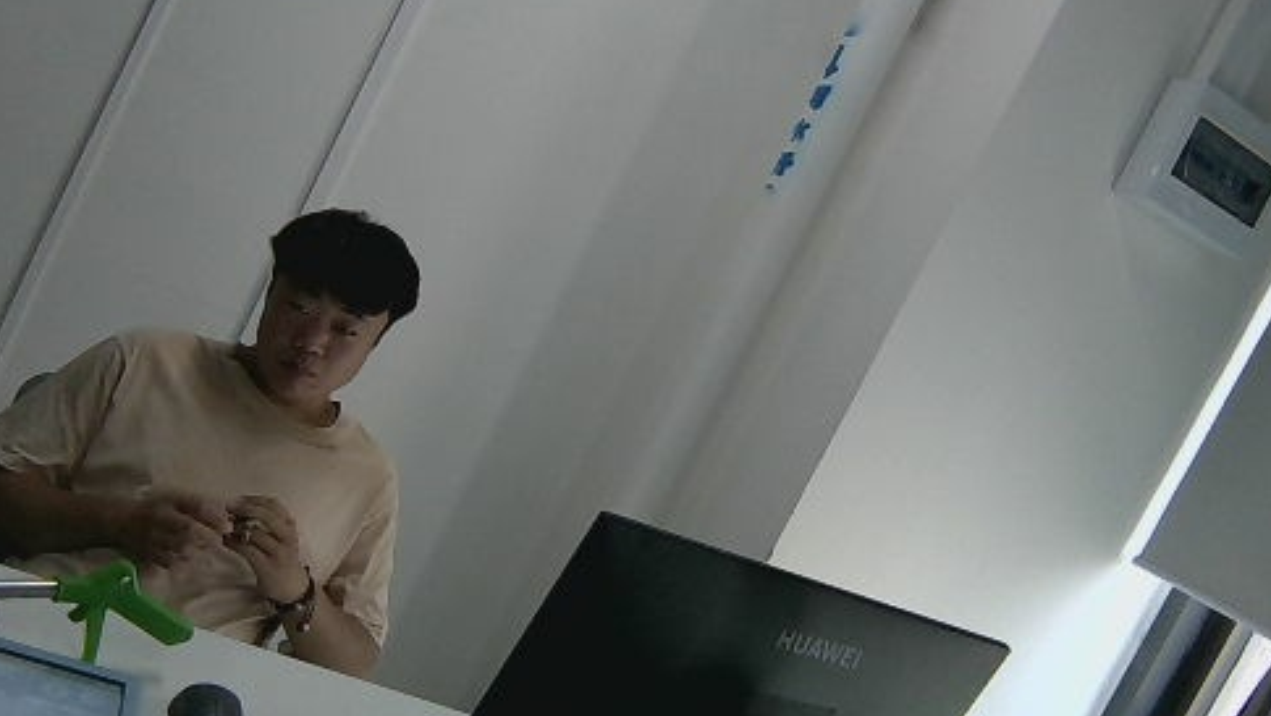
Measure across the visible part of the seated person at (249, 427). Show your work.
Actual size ≈ 50.0 cm
Edges: (18, 394), (379, 447)
Size in pixels = √((379 − 18)² + (447 − 394)²) = 365 px
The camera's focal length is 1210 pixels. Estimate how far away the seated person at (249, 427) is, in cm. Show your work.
Depth = focal length × actual size / size in pixels = 1210 × 50.0 / 365 = 165.8 cm
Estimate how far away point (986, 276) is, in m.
2.273
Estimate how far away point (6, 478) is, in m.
1.576
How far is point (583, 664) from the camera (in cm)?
90.0
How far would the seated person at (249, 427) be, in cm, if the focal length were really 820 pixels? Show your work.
Depth = focal length × actual size / size in pixels = 820 × 50.0 / 365 = 112.3 cm
